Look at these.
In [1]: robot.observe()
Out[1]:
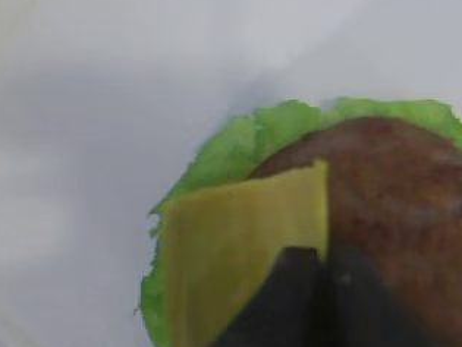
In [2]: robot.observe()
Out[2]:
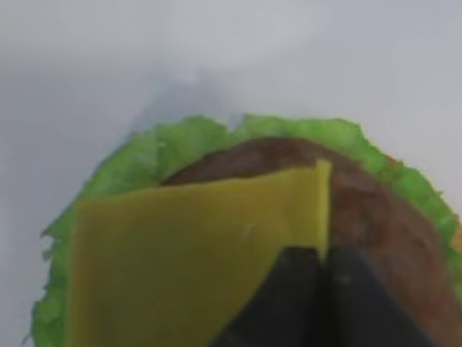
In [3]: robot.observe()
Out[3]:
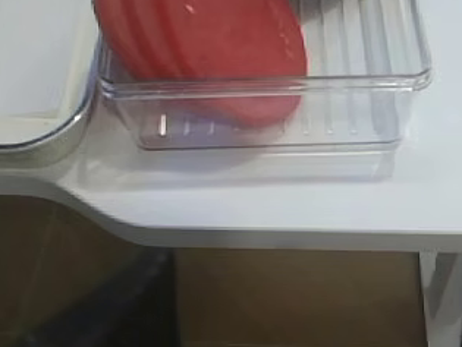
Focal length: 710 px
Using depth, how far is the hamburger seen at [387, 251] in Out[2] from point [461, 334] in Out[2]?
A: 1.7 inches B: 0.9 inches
B
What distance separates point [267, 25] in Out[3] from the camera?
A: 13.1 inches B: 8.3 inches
A
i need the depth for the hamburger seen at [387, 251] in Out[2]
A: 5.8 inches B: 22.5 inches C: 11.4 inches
A
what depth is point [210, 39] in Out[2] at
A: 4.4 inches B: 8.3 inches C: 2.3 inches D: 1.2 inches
B
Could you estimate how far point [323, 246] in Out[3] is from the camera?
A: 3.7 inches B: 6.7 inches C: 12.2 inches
C
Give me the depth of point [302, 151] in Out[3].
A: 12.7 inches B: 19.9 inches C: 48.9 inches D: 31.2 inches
A
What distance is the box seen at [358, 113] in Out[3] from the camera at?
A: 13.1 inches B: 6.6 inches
A
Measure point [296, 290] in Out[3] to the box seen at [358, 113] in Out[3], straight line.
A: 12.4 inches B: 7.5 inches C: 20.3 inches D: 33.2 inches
D
